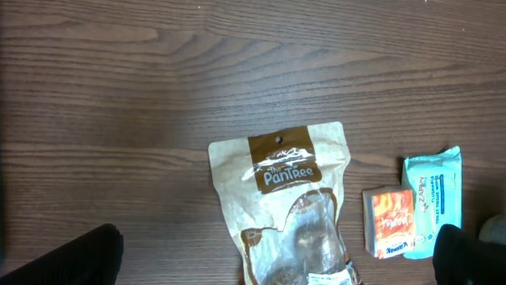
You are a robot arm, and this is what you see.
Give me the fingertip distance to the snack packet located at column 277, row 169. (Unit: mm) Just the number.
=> 214
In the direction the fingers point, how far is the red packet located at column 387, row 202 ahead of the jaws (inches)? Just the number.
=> 7.7
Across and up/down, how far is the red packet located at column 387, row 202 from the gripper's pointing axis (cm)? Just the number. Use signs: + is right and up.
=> +13.0, -14.2
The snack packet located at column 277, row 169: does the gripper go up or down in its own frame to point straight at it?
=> down
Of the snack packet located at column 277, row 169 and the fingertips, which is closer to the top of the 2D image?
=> the snack packet located at column 277, row 169
